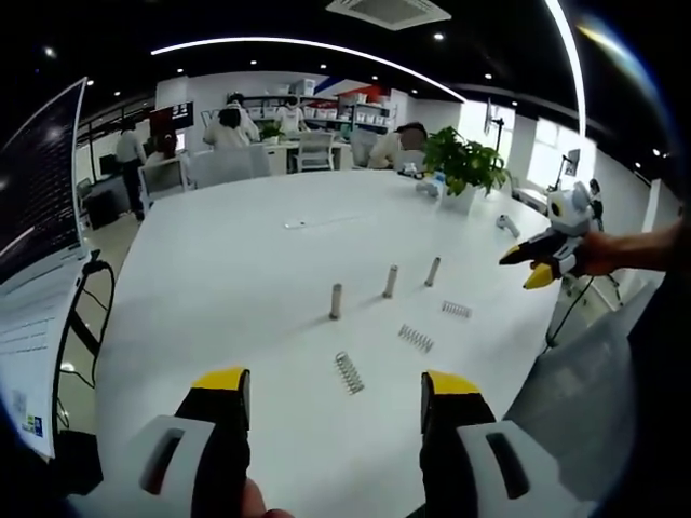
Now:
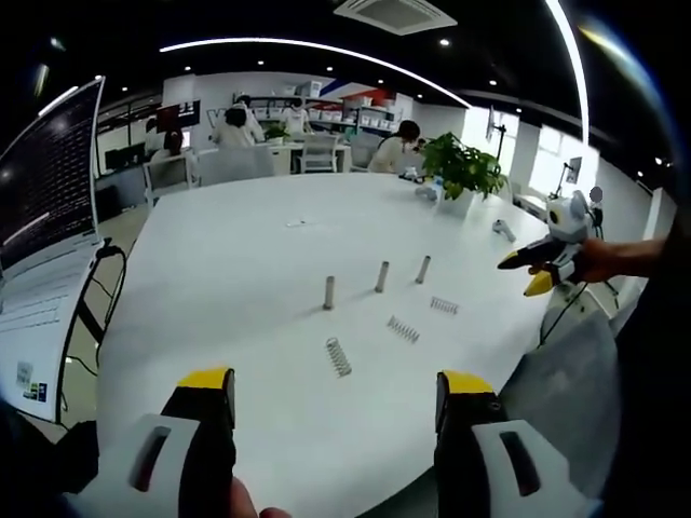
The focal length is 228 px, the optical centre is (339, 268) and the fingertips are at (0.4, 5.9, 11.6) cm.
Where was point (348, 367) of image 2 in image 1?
[360, 383]
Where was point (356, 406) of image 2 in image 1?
[371, 424]
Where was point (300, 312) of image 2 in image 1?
[305, 322]
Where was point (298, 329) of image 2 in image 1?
[303, 342]
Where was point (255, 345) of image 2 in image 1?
[258, 361]
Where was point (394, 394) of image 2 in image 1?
[410, 409]
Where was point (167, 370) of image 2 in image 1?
[166, 389]
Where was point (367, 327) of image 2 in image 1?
[378, 337]
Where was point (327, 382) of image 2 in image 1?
[338, 400]
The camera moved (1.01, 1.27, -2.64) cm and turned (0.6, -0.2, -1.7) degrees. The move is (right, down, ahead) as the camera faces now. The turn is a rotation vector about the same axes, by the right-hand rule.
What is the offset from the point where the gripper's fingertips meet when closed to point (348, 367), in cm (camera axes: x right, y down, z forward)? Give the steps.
Same point in image 1: (360, 383)
Lens distortion: too large to triangulate
Depth by eye ~ 27.2 cm
Right of the camera ~ 1.1 cm
Down from the camera ~ 12.6 cm
Offset = (right, down, depth) - fingertips = (1.1, 12.6, 27.2) - (0.4, 5.9, 11.6) = (0.7, 6.7, 15.6) cm
Between the fingers? no
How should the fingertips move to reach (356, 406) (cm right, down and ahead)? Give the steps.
Same point in image 1: (371, 424)
Lens distortion: too large to triangulate
Depth by eye ~ 22.8 cm
Right of the camera ~ 2.0 cm
Down from the camera ~ 15.8 cm
Offset = (right, down, depth) - fingertips = (2.0, 15.8, 22.8) - (0.4, 5.9, 11.6) = (1.6, 9.9, 11.2) cm
Between the fingers? no
